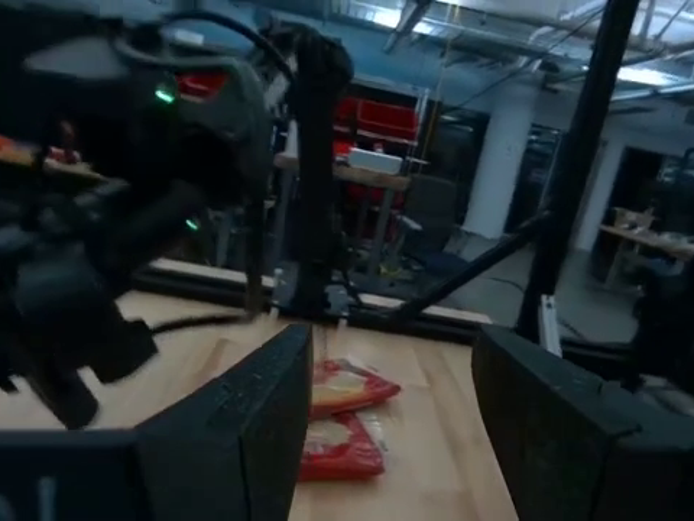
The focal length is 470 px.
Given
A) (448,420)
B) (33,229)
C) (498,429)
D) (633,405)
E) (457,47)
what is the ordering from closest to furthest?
(633,405) → (498,429) → (33,229) → (448,420) → (457,47)

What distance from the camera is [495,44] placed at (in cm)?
512.7

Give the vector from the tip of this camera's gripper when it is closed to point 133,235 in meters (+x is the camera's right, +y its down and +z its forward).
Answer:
(-0.138, -0.035, 0.168)

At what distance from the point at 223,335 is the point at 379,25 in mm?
5176

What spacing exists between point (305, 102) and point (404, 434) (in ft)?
1.285

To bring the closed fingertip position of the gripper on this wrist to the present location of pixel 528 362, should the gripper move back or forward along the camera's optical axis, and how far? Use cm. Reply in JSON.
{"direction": "back", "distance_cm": 2.8}

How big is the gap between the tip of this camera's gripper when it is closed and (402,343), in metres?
0.642

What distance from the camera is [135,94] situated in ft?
0.796

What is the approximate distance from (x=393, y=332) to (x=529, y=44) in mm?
5182

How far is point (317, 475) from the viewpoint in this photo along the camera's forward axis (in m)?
0.398

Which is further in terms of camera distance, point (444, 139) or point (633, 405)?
point (444, 139)

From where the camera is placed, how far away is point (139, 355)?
9.76 inches

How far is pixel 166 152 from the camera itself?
27.5 cm

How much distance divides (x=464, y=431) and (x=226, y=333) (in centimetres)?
33.8

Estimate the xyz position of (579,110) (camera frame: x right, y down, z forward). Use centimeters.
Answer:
(36.0, -23.2, 71.6)

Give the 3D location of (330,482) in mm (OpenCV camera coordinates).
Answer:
(-14, 191, 400)

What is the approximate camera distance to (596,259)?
534.2 centimetres

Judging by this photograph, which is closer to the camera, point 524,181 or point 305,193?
point 305,193

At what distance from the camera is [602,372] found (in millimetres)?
786

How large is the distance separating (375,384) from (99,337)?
0.377m

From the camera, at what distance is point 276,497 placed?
0.246 feet

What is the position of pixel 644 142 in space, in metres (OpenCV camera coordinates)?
(3.245, -1.288, 5.012)

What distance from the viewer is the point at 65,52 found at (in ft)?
0.796

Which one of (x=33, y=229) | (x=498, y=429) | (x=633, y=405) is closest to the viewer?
(x=633, y=405)

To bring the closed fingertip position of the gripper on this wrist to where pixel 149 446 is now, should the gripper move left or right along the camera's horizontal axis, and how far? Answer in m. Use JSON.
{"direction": "left", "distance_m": 0.029}

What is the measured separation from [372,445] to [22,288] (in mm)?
326

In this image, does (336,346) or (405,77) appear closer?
(336,346)
